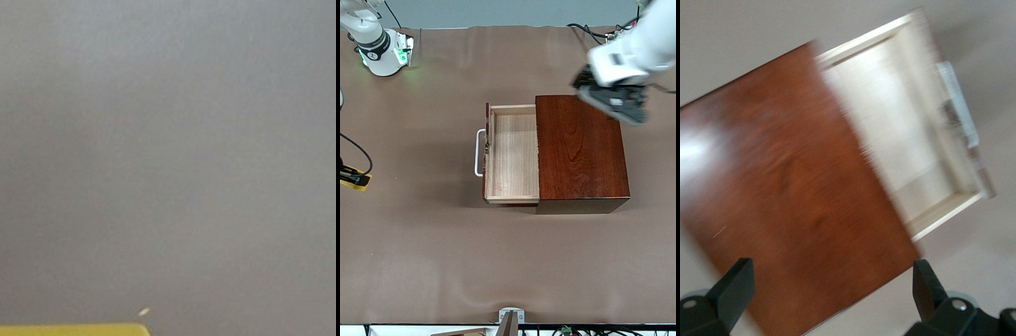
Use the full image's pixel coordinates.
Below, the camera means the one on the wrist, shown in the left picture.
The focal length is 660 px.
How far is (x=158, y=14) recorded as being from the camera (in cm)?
40.6

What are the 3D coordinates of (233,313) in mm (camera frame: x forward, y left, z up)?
(447, -44, -99)

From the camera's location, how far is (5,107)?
40.4cm

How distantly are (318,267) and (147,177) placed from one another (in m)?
0.131

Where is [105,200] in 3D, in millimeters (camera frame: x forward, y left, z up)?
(423, 41, -21)

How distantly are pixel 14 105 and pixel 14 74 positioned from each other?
0.061ft

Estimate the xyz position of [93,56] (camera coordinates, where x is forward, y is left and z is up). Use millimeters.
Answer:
(406, 46, 68)

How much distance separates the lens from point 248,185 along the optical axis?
432mm

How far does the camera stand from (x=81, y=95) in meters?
0.409

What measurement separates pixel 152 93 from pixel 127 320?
0.500 ft

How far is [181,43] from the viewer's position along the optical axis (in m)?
0.411

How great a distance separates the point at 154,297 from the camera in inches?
17.27

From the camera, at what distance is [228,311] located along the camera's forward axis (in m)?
0.447

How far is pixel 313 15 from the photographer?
1.368ft

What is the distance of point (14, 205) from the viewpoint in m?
0.416
